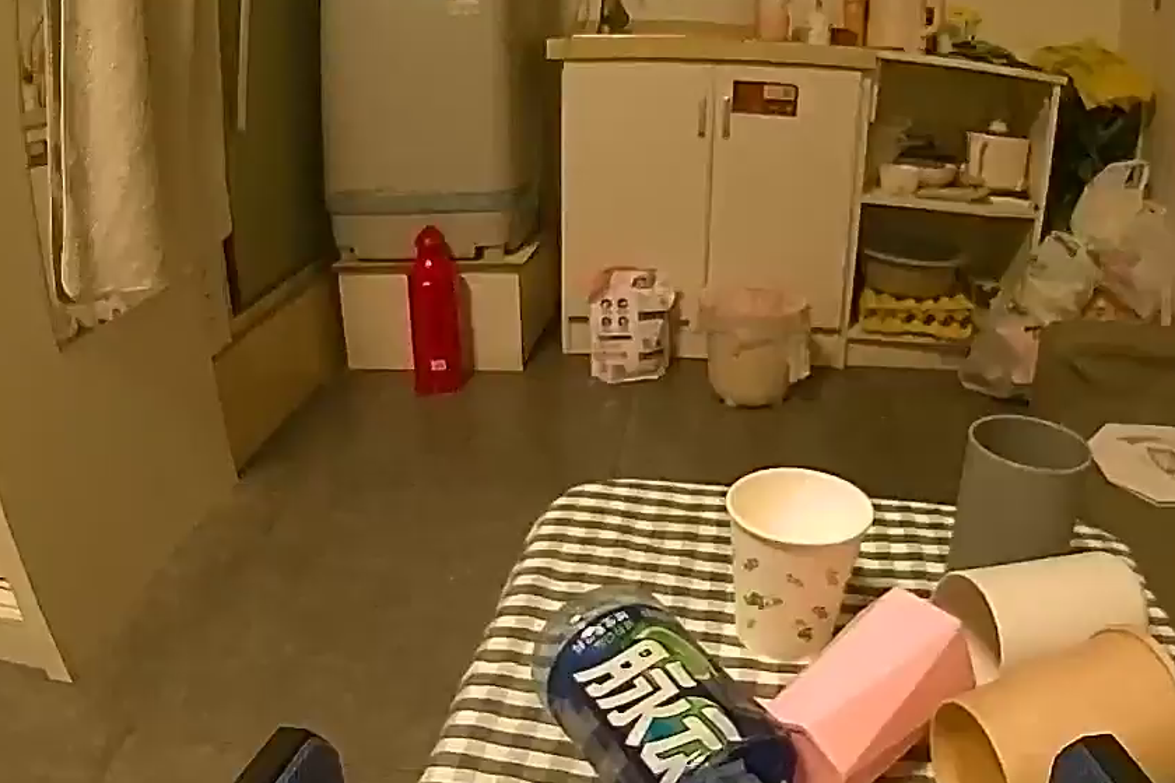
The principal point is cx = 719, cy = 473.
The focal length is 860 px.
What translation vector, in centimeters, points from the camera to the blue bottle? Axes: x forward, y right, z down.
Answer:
[30.6, -1.0, 8.7]
